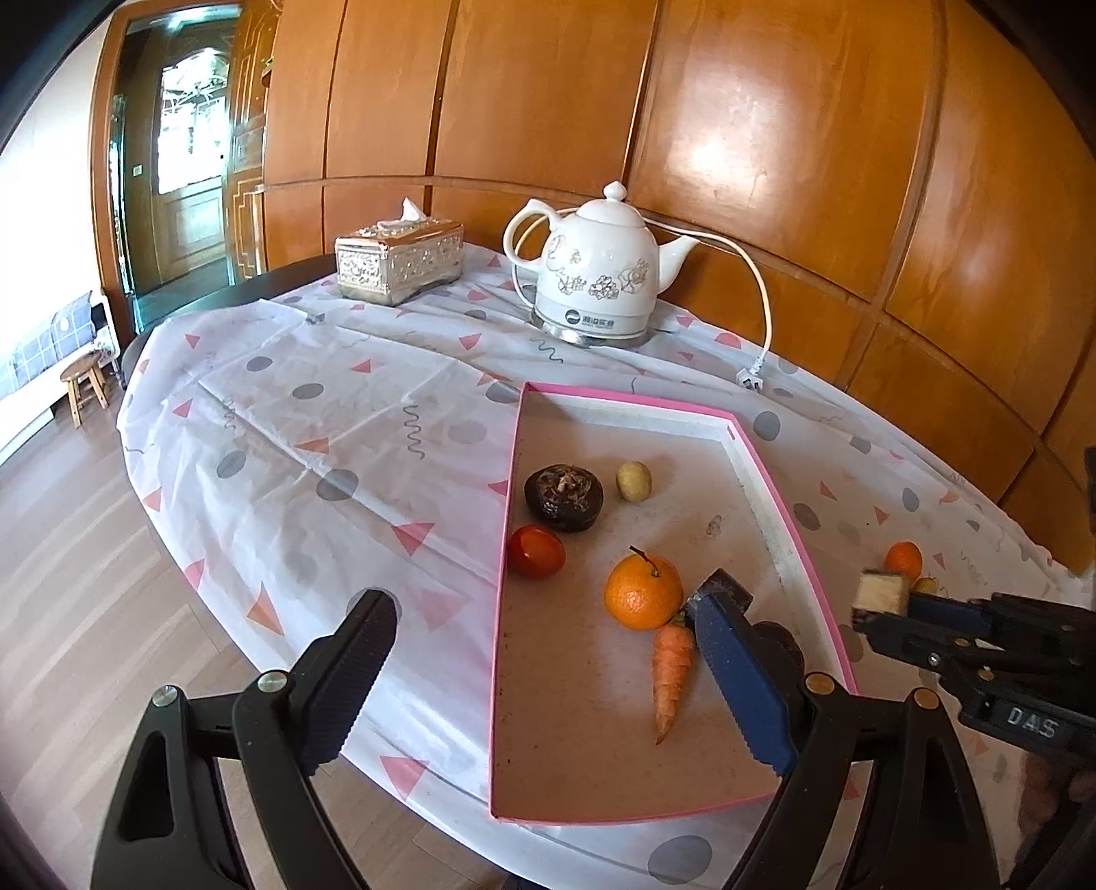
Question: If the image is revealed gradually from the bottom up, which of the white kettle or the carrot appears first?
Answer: the carrot

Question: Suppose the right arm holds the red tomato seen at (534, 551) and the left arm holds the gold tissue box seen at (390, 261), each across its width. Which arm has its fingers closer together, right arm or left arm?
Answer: right arm

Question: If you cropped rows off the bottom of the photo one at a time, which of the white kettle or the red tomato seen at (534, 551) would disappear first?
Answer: the red tomato

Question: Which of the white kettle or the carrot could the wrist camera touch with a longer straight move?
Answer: the white kettle

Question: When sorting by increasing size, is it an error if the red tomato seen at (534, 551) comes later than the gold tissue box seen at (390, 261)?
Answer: yes

